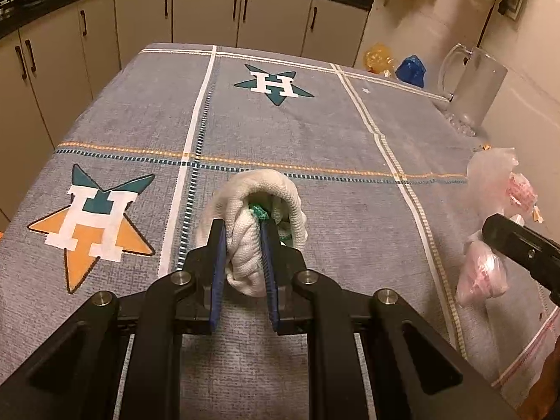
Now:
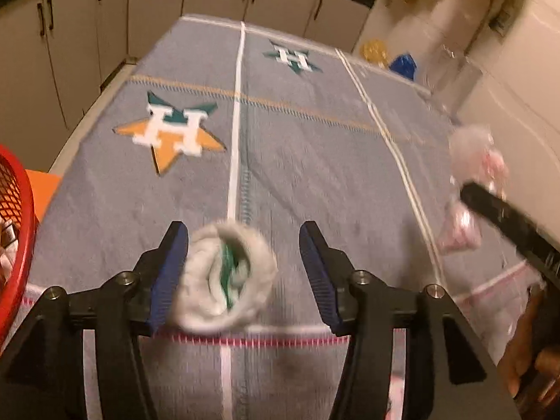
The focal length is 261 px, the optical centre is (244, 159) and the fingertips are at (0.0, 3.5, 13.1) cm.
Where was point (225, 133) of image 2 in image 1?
[158, 223]
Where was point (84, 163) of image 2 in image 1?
out of view
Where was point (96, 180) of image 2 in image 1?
[8, 294]
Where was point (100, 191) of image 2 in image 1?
[11, 308]
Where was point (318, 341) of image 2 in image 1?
out of view
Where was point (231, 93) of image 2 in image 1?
[177, 155]
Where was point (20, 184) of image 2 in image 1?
out of view
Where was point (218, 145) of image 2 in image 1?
[143, 244]
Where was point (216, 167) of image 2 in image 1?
[137, 280]
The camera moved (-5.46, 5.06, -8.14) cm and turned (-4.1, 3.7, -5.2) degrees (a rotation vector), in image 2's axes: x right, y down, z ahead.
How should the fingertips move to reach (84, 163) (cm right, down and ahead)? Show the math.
Same point in image 1: out of view, so can't triangulate
Depth ~ 18.2 cm
Right of the camera ~ -12.9 cm
Down from the camera ~ 0.3 cm
From the fingertips = (right, down, depth) - fingertips = (-12.9, 0.3, 18.2) - (0.0, 3.5, 13.1) = (-12.9, -3.2, 5.1) cm
If I closed now, would that point be between the fingertips? no
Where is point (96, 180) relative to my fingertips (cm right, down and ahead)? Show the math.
Same point in image 1: (8, 294)
Lens distortion: too large to triangulate
Depth ~ 17.6 cm
Right of the camera ~ -11.3 cm
Down from the camera ~ 1.6 cm
From the fingertips = (right, down, depth) - fingertips = (-11.3, 1.6, 17.6) - (0.0, 3.5, 13.1) = (-11.3, -1.9, 4.5) cm
If I closed now, would that point be between the fingertips? no
